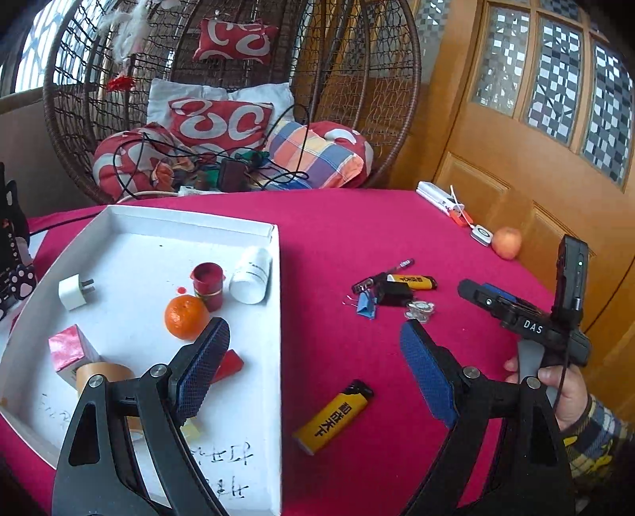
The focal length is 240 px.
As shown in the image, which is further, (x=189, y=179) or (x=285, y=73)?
(x=285, y=73)

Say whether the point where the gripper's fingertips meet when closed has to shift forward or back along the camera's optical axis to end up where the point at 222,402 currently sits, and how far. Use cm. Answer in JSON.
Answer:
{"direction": "forward", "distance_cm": 2.6}

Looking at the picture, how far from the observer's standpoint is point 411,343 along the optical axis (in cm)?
9.9

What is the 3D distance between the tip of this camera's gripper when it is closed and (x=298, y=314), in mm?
123

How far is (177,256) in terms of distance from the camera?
0.27m

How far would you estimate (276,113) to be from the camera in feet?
2.60

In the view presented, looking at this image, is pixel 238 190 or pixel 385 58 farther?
pixel 385 58

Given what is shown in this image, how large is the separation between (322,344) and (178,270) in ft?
0.59

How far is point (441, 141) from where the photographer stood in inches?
25.16

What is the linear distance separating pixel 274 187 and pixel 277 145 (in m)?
0.22

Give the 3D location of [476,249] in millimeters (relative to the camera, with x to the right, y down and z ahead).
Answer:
(383, -25, 486)

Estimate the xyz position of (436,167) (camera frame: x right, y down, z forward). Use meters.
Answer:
(0.405, -0.305, 0.697)

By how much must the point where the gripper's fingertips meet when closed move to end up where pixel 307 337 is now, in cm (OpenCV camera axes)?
(-0.6, 4.1, 9.9)

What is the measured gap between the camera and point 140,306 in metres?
0.20

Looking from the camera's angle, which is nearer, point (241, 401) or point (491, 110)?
point (241, 401)

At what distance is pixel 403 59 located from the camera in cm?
54.2

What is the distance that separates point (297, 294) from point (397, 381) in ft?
0.47

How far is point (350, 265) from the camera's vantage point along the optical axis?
0.34m

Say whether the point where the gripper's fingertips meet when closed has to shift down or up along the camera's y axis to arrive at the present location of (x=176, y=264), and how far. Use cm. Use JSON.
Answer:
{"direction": "up", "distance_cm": 2.9}

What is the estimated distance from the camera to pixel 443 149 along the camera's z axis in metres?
0.66

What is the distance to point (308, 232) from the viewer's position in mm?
380

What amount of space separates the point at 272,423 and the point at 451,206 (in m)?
0.67

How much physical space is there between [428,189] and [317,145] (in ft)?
1.15

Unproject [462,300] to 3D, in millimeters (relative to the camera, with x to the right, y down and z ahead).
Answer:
(232, 63, 329)

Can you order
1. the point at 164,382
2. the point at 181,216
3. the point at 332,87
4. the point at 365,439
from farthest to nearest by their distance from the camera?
the point at 332,87 > the point at 181,216 > the point at 365,439 > the point at 164,382

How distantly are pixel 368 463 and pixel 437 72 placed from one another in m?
0.94

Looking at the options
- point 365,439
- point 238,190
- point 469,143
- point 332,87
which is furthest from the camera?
point 332,87
